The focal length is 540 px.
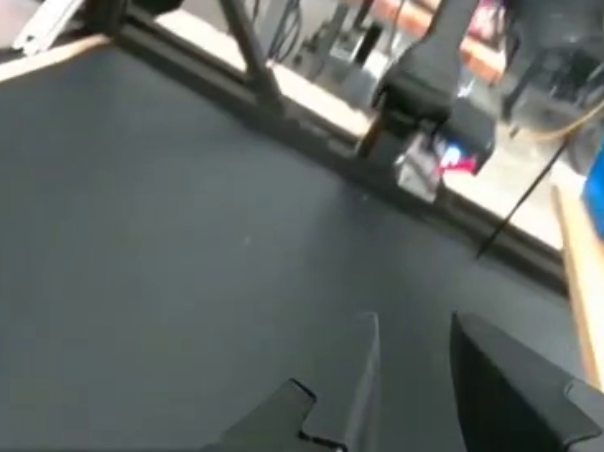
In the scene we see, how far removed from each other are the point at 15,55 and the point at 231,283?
1.089ft

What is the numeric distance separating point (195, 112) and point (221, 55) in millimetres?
127

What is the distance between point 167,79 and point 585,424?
65.0 cm

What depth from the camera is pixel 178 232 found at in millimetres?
465

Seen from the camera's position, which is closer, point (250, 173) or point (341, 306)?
point (341, 306)

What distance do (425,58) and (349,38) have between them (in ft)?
7.539

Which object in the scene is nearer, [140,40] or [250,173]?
[250,173]

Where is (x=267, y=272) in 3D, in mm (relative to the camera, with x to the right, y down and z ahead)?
(-28, 40, 468)

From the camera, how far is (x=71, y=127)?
51.6 cm

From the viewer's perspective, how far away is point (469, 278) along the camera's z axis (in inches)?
22.83

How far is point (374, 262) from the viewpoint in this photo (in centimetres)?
53.5

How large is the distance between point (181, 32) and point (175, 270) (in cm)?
40.6

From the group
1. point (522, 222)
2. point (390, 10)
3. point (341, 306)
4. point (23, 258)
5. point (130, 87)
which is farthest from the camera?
point (390, 10)

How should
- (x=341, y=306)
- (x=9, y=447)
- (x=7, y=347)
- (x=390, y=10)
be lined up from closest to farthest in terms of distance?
(x=9, y=447)
(x=7, y=347)
(x=341, y=306)
(x=390, y=10)

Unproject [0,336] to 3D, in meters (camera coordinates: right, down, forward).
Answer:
(-0.176, 0.066, 0.340)

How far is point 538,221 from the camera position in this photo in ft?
2.351

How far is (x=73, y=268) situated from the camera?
15.64 inches

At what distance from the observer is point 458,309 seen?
52.9cm

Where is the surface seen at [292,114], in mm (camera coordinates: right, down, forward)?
(-9, -134, 661)

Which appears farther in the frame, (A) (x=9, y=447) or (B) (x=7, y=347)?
(B) (x=7, y=347)

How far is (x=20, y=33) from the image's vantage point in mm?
598

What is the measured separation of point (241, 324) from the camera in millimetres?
413

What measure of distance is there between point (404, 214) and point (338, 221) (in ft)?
0.337
